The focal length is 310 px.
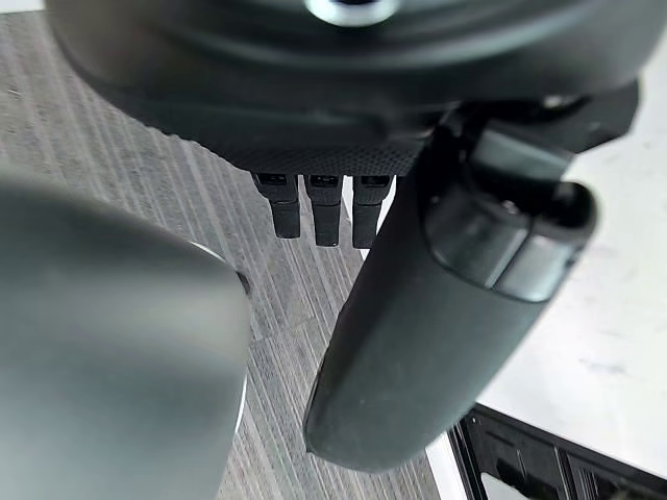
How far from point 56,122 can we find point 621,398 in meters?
0.89

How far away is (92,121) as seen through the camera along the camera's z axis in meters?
0.54

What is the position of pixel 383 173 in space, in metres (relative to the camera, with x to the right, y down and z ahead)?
(0.010, -0.026, 0.087)

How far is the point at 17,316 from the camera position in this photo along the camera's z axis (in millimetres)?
90

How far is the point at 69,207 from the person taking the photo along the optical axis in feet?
0.32

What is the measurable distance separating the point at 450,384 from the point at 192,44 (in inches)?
2.82

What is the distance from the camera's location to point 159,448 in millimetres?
81

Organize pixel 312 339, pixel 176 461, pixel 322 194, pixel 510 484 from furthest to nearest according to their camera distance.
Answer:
1. pixel 312 339
2. pixel 510 484
3. pixel 322 194
4. pixel 176 461

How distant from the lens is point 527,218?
0.153 ft

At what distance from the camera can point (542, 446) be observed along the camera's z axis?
43.3cm

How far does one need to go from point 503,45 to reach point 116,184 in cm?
67.6

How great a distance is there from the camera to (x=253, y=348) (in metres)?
0.63

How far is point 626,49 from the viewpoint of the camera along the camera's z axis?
40mm

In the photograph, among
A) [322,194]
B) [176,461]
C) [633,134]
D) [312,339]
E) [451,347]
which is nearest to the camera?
[451,347]

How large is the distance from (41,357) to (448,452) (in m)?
0.73

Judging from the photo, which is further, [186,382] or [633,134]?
[633,134]

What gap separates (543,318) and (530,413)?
157 mm

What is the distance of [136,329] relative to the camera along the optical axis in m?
0.09

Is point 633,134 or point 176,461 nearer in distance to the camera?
point 176,461

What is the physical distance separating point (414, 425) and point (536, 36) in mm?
73

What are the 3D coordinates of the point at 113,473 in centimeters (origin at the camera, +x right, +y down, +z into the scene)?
(-7.2, 6.4, 9.5)

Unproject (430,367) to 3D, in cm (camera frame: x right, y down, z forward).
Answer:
(1.7, 2.0, 6.2)
